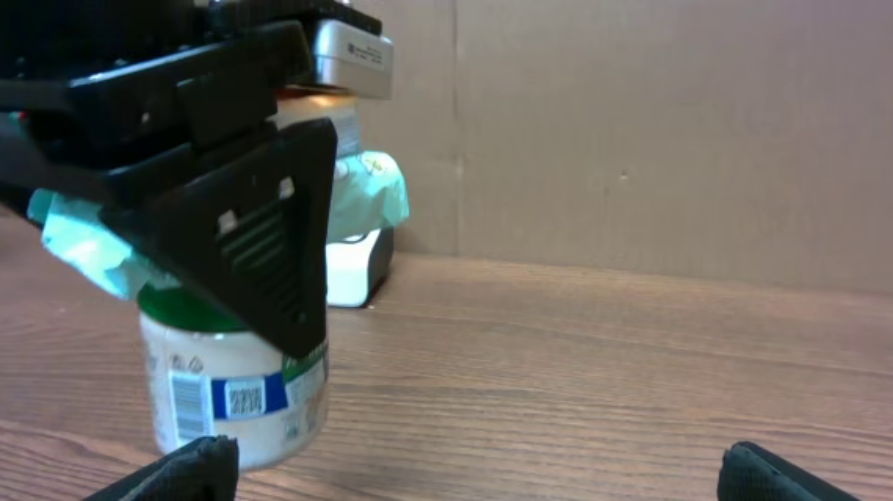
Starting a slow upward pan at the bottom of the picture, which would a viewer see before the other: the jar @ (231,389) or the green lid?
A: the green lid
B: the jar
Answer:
B: the jar
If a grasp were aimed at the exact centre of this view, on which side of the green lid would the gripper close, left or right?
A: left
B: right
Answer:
B: right
